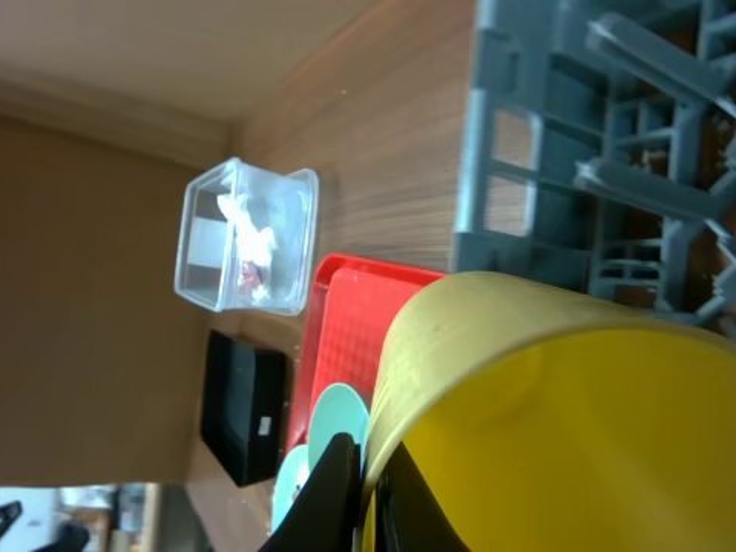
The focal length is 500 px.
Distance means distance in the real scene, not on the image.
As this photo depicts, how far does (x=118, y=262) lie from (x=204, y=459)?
1.395 feet

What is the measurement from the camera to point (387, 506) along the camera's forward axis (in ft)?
0.22

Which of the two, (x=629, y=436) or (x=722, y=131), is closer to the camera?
(x=629, y=436)

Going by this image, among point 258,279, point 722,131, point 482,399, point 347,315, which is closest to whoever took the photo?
point 482,399

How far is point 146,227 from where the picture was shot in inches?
40.17

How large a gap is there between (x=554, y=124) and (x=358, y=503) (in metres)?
0.22

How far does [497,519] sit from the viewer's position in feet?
0.43

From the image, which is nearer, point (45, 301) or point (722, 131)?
point (722, 131)

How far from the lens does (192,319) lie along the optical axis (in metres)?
1.06

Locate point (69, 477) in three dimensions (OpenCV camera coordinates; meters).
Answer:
(-0.583, 0.394, 0.962)

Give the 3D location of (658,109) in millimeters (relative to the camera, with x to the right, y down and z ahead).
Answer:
(141, -81, 240)

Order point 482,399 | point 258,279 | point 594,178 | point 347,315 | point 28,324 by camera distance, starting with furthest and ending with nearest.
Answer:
point 28,324 > point 258,279 > point 347,315 > point 594,178 > point 482,399

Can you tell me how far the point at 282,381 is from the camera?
63.6 cm

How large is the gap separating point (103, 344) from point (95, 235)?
217 millimetres

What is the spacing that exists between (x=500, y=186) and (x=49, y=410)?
3.337ft

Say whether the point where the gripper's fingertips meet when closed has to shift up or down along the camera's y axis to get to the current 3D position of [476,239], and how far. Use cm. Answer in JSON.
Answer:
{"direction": "up", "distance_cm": 5.1}

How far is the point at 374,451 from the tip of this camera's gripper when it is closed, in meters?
0.02

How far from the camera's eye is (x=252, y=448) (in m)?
0.62

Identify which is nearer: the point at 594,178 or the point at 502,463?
the point at 502,463

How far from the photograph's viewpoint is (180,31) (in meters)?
0.67

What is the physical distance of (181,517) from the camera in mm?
1838

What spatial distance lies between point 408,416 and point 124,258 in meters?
1.05

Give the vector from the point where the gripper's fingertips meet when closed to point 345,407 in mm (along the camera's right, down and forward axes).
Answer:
(-18, 76, 326)

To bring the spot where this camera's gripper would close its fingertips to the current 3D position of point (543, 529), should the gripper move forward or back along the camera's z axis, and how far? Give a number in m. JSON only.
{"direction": "forward", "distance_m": 0.032}

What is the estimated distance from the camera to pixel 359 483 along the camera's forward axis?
0.250 ft

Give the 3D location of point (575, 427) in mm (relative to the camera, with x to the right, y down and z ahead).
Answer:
(58, 42, 138)

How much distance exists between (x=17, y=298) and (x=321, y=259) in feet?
2.27
